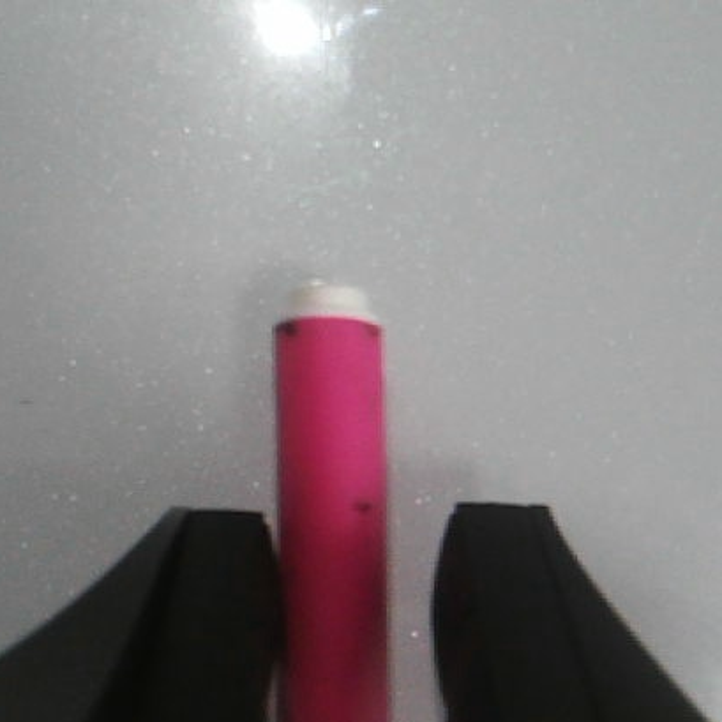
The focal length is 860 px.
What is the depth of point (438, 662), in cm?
10.5
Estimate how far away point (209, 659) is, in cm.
8.5
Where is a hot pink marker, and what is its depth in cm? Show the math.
Pixel: (327, 532)
Opposite edges: (281, 566), (387, 565)
Apparent size = √((387 - 281)² + (566 - 565)²) = 106 px
Actual size ≈ 1.3 cm
Depth = focal length × actual size / apparent size = 860 × 1.3 / 106 = 10.5 cm
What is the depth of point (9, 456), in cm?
12.6
